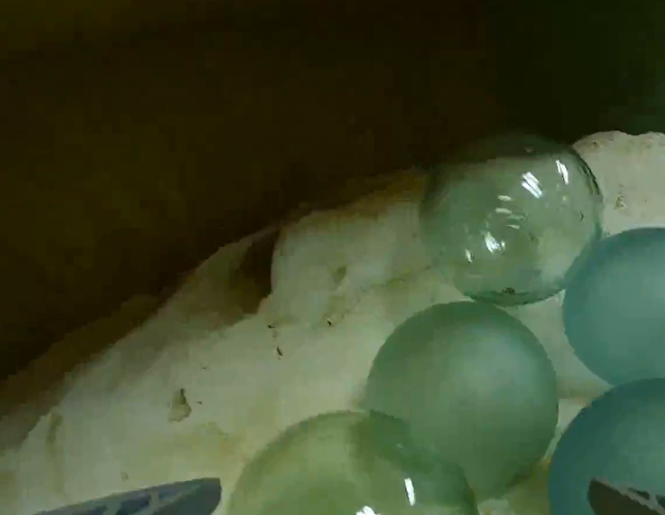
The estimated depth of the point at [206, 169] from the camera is 15.7 inches.
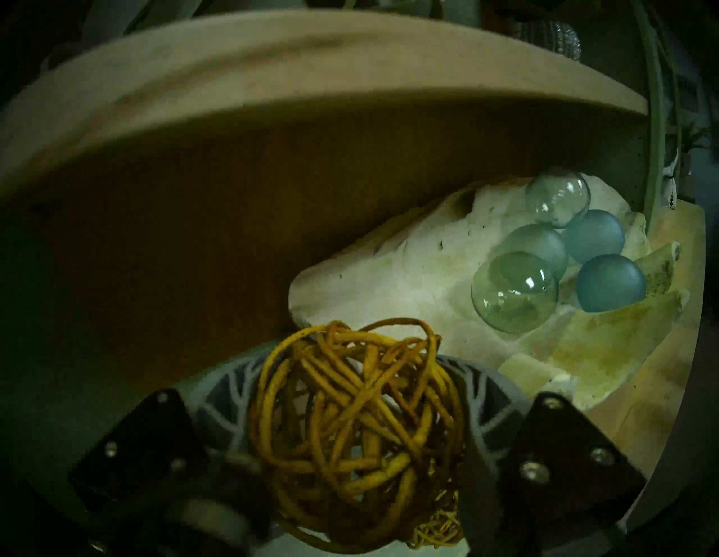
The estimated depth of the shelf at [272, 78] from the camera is 3.0 inches.
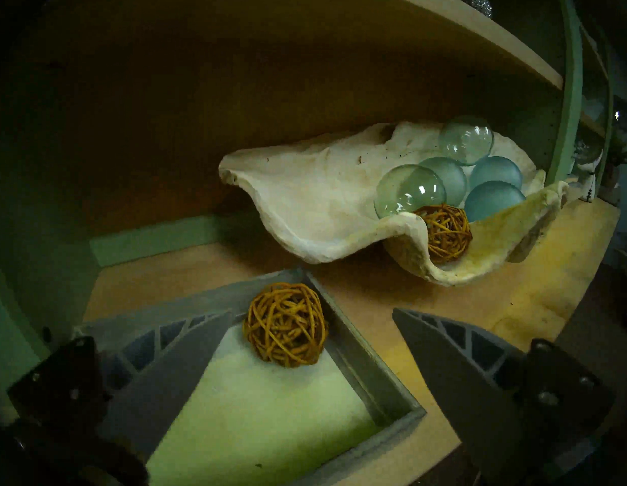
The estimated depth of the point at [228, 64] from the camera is 13.9 inches.
